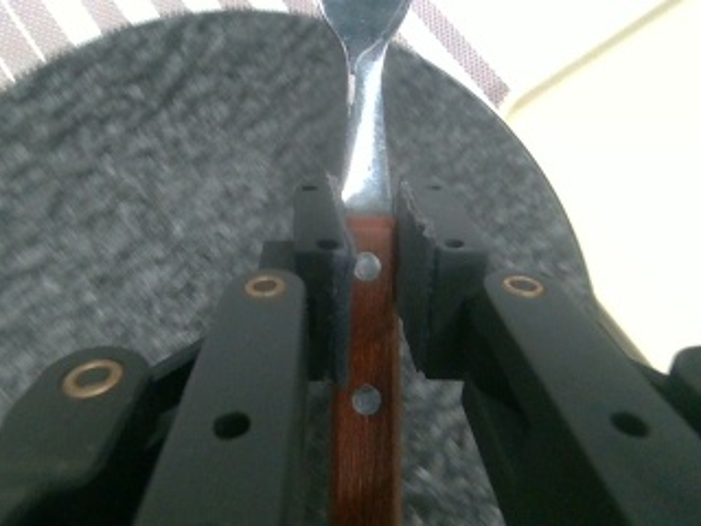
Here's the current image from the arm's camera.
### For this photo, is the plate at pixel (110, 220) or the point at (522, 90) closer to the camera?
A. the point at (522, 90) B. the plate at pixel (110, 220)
B

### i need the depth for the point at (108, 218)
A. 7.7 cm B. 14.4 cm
B

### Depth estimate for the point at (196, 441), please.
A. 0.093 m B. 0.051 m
B

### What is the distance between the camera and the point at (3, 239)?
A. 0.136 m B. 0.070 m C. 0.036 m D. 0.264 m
A

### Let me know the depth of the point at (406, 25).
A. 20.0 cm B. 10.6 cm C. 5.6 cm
A

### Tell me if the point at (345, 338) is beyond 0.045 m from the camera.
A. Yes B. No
A

